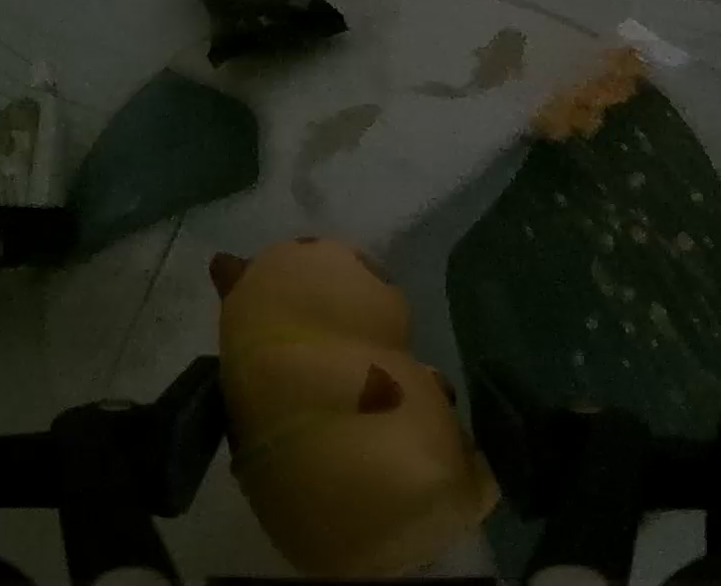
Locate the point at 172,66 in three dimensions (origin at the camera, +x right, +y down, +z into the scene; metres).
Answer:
(-0.078, -0.092, 0.289)

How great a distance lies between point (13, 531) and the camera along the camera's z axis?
0.216m

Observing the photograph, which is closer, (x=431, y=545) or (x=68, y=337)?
(x=431, y=545)

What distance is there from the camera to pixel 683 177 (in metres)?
0.248

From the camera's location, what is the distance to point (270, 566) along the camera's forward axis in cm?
20.7

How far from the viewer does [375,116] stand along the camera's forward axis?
0.270 metres

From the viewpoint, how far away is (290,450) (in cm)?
11.8

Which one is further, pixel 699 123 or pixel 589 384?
pixel 699 123

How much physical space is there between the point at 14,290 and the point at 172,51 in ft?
0.391

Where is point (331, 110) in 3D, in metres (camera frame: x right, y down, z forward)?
(-0.011, -0.068, 0.273)

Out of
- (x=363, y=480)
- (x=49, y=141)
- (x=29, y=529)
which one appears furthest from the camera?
(x=49, y=141)

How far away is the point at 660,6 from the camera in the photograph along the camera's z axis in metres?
0.283

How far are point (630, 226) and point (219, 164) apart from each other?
0.149 m

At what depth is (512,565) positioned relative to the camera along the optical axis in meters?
0.201

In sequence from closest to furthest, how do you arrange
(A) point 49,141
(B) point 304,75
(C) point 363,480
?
(C) point 363,480 < (A) point 49,141 < (B) point 304,75

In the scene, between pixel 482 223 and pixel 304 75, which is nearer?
pixel 482 223

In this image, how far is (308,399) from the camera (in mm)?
120

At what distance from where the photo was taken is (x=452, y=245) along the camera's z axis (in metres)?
0.245

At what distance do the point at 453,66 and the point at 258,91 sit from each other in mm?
77

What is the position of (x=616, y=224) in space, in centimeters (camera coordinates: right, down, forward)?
(8.8, -2.2, 24.3)

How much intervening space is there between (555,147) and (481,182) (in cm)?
3.1

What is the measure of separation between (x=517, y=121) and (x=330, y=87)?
7.3cm

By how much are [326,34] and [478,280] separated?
0.117m
